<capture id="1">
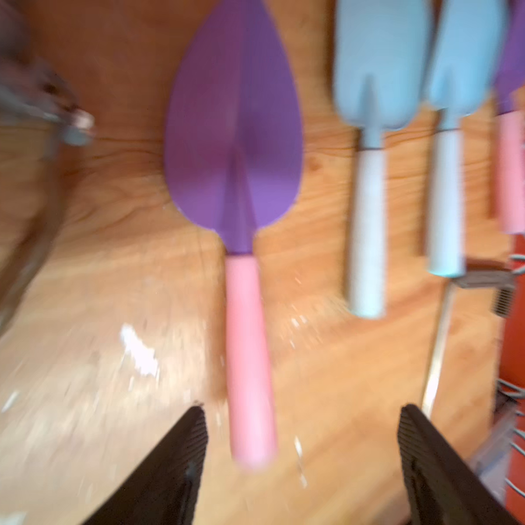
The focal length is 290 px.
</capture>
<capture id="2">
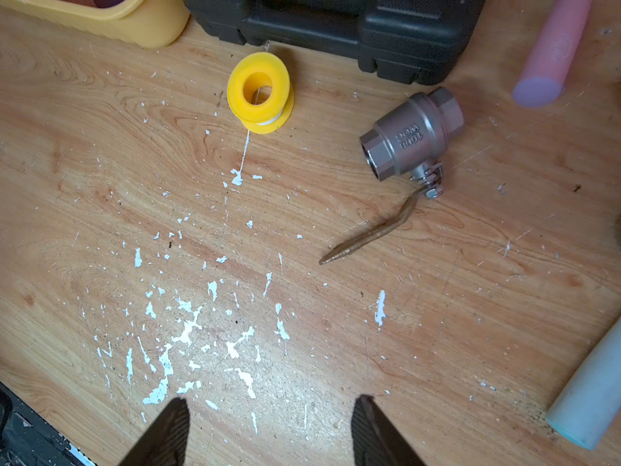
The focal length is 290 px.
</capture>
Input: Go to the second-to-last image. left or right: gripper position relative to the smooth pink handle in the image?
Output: left
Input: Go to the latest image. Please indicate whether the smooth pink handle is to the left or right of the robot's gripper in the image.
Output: right
